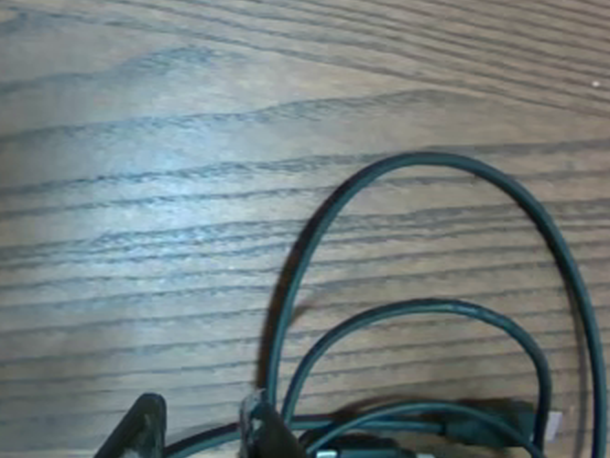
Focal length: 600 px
Q1. Between the spot at [74, 405] and the spot at [526, 218], which is at greater depth?
A1. the spot at [526, 218]

Q2. Between the spot at [185, 0] and the spot at [563, 140], which is at greater depth?
A2. the spot at [563, 140]

Q3. Between the spot at [237, 268] and the spot at [462, 295], which is at greater depth?
A3. the spot at [462, 295]

Q4. Under 6.5 centimeters from the camera, the spot at [46, 143]?
A4. nope

Q5. Can you measure the spot at [526, 218] to the spot at [563, 140]?
A5. 3.3 centimeters

